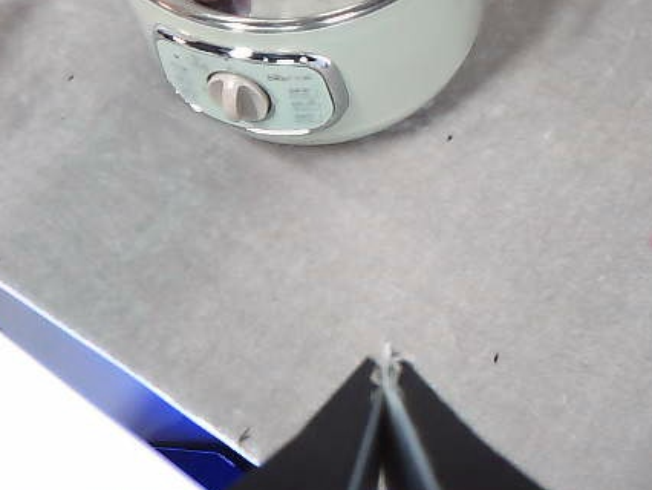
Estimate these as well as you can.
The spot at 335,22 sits 379 millimeters from the camera.
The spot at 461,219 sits 463 millimeters from the camera.
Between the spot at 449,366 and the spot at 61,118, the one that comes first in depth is the spot at 449,366.
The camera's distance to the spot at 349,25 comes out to 381 millimeters.
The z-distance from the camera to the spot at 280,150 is 504 millimeters.
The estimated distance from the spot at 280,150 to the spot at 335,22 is 142 millimeters.
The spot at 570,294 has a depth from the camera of 430 millimeters.
